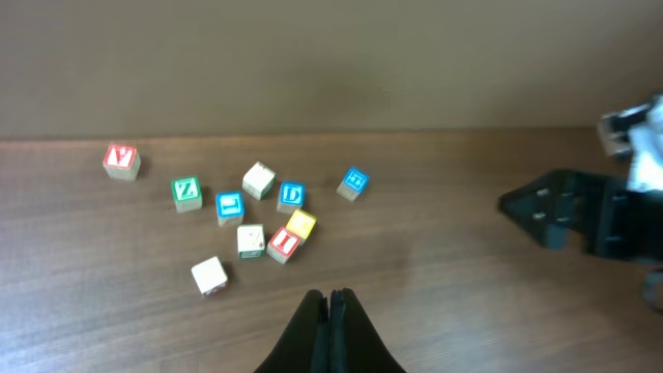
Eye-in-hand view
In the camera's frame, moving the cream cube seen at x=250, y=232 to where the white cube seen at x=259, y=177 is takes 0 cm to the right, 7 cm up and 4 cm forward.
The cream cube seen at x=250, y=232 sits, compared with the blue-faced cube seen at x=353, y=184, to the left in the photo.
